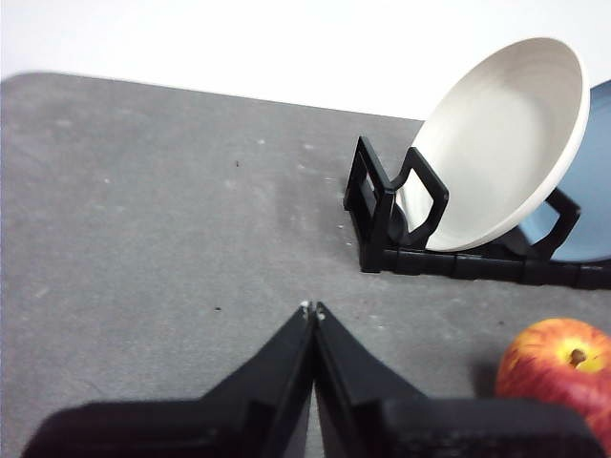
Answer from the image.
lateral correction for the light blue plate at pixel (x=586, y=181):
right
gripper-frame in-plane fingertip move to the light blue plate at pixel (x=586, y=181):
26.6 centimeters right, 3.3 centimeters down
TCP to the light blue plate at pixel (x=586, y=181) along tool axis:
29.9 centimeters
